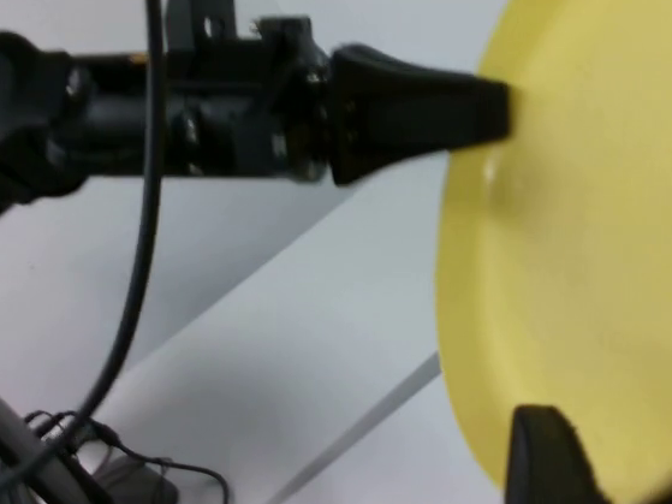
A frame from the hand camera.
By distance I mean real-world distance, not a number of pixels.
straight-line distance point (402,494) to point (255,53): 453 mm
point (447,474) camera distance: 613 mm
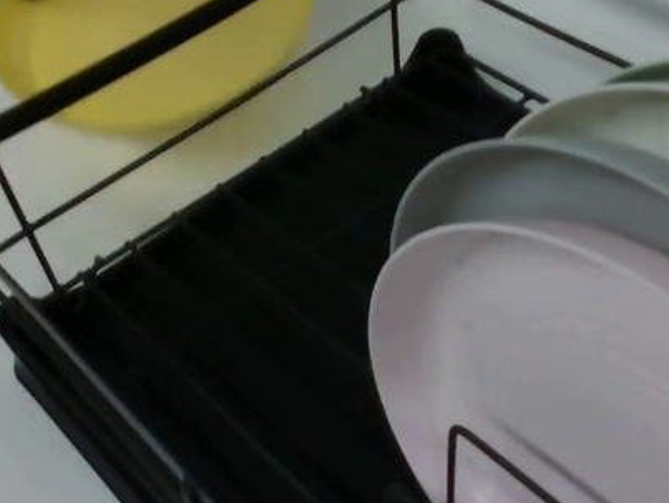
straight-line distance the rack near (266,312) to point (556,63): 214 mm
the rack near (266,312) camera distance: 443 mm
